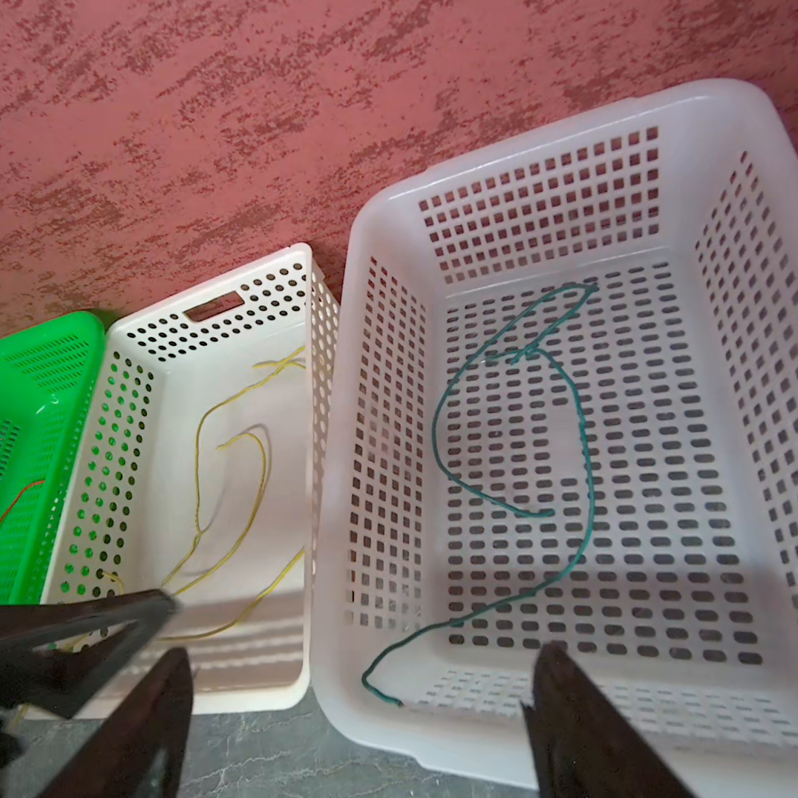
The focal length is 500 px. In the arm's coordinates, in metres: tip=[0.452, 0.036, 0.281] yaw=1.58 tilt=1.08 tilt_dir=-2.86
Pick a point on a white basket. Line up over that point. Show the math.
White basket: at (770, 612)
Going straight down, the gripper lands at: (552, 716)
Offset right in the image: about 0.120 m
Offset up in the image: about 0.044 m
Image right, in the arm's axes = (cos(yaw), sin(yaw)) = (cos(1.58), sin(1.58)) = (-0.009, 1.000)
Image up, in the arm's axes = (-sin(yaw), cos(yaw)) = (-1.000, -0.009)
Move = offset right * image right + offset up * image up = 0.120 * (-0.009, 1.000) + 0.044 * (-1.000, -0.009) = (-0.045, 0.120) m
Target = tip + move = (0.452, 0.036) + (-0.045, 0.120) = (0.407, 0.156) m
Length of the move = sqrt((-0.045)^2 + 0.120^2) = 0.128 m
Already lined up (within 0.02 m)? 0.128 >= 0.02, so no
